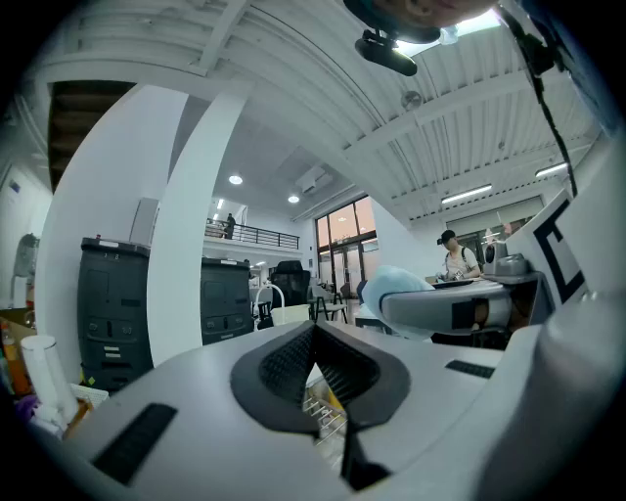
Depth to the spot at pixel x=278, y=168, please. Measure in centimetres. Its depth is about 491.2 cm.
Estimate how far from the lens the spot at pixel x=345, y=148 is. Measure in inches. Approximately 69.1 in.
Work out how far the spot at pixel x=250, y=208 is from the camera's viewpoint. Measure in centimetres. Roughly 649.8 cm from the viewpoint.
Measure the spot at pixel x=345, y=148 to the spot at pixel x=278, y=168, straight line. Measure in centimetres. The distance is about 390.7 cm.
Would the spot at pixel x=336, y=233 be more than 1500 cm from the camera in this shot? No.
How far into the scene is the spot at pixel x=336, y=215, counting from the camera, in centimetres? Its depth is about 675.6 cm.
